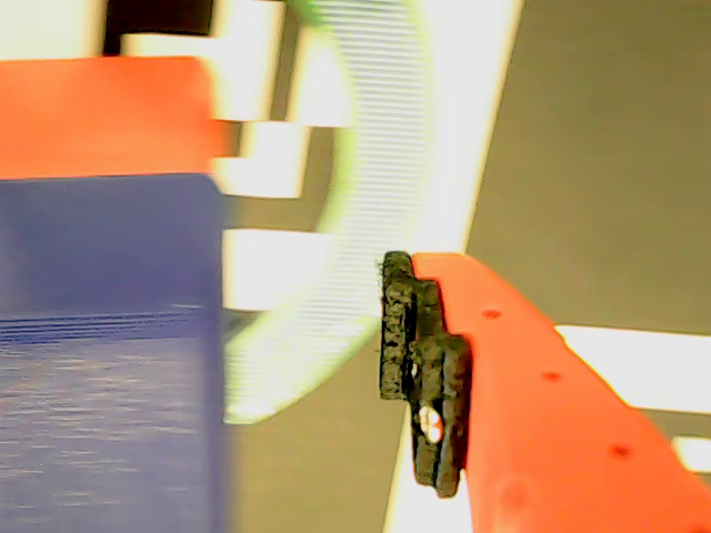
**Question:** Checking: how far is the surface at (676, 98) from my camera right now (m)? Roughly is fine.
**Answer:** 0.07 meters

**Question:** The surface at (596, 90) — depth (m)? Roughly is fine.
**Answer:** 0.07 meters

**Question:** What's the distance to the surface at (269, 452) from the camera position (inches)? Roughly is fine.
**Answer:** 3 inches

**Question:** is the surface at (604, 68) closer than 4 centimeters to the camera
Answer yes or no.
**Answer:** no

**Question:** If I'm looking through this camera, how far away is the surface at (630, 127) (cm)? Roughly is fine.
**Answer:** 7 centimeters

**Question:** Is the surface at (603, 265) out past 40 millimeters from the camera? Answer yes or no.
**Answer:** yes

